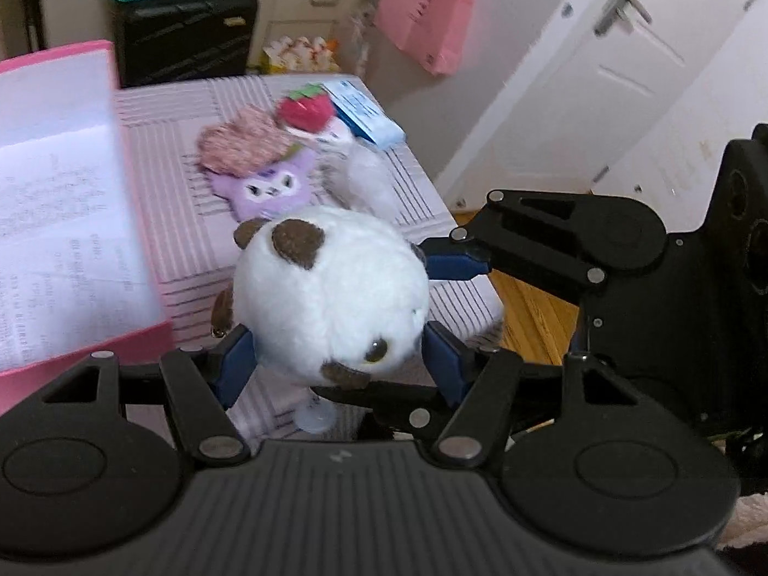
- Which of the red strawberry plush or the white plush panda survives longer if the picture is cropped upward from its bottom?
- The red strawberry plush
- Adding atmospheric haze in post, where far objects fade toward gray, which of the white plush panda or the red strawberry plush would fade more toward gray?
- The red strawberry plush
